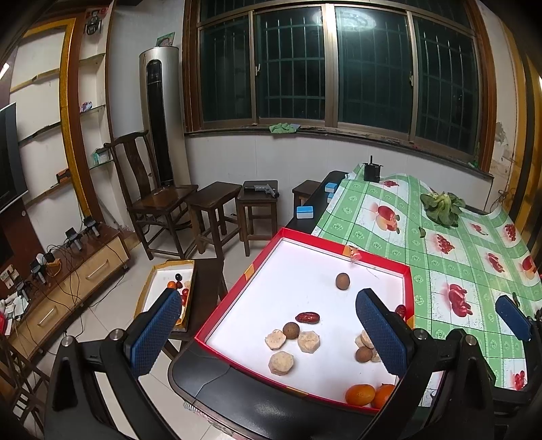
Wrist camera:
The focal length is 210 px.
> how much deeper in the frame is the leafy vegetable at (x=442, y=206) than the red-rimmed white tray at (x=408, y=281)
About 0.186 meters
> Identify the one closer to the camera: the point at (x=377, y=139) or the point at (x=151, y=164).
The point at (x=377, y=139)
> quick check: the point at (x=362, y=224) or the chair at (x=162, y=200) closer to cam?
The point at (x=362, y=224)
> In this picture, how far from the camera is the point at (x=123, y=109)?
About 1.188 meters
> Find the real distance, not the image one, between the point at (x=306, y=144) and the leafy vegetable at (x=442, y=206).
About 1.104 meters
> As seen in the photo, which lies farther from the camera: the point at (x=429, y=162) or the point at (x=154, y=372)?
The point at (x=429, y=162)
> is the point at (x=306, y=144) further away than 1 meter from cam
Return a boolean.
True
